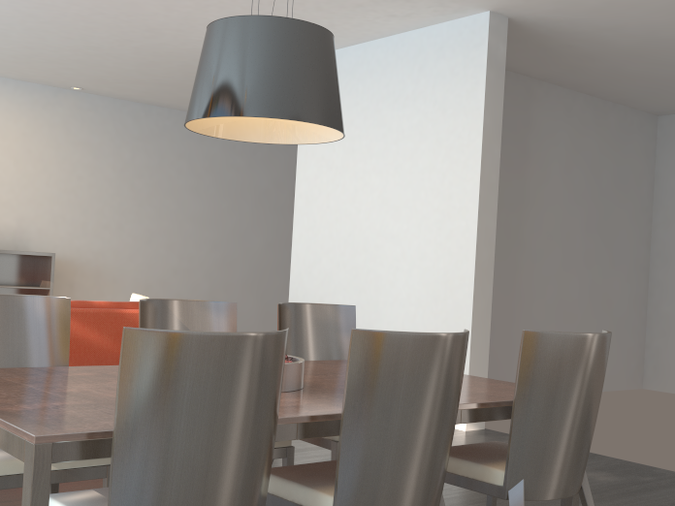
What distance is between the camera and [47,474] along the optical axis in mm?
1926

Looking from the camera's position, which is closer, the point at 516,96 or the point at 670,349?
the point at 516,96

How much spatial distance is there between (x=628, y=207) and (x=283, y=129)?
23.9 feet

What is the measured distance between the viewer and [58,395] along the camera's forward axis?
2479mm

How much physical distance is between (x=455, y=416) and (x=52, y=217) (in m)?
8.54

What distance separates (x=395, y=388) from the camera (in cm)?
240

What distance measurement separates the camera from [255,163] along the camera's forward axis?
1211cm

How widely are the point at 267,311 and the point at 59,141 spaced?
3.80 m

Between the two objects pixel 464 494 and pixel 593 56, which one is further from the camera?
pixel 593 56

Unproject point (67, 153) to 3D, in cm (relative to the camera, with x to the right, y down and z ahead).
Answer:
(-327, -120, 1030)

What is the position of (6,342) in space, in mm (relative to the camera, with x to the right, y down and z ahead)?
(-1243, 337, 3179)

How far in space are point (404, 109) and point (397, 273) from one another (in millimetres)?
1359

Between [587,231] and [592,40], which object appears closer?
[592,40]

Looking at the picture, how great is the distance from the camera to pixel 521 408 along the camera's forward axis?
2900 millimetres

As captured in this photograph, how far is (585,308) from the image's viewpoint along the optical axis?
9.22 meters

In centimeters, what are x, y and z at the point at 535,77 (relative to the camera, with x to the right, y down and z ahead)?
(193, -172, 850)

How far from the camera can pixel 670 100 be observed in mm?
9228

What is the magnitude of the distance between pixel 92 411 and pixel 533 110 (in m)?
7.07

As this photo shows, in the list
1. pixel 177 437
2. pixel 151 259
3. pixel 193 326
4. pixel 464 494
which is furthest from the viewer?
pixel 151 259

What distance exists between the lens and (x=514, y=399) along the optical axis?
2.91 metres

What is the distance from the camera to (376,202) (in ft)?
24.0

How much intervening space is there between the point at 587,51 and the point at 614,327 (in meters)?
3.42

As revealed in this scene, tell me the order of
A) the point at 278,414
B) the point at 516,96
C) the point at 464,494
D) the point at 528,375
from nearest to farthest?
1. the point at 278,414
2. the point at 528,375
3. the point at 464,494
4. the point at 516,96
